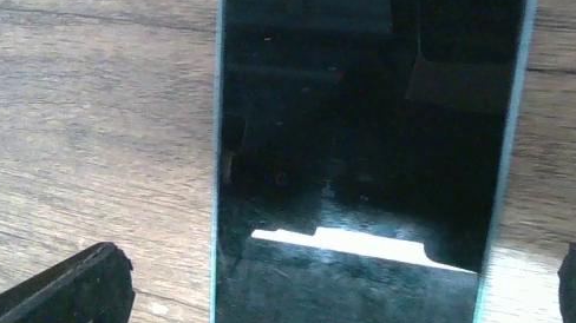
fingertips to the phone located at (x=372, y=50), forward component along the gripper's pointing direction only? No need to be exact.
3 centimeters

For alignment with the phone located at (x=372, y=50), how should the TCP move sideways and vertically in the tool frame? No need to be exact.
right: 1 centimeter; up: 4 centimeters

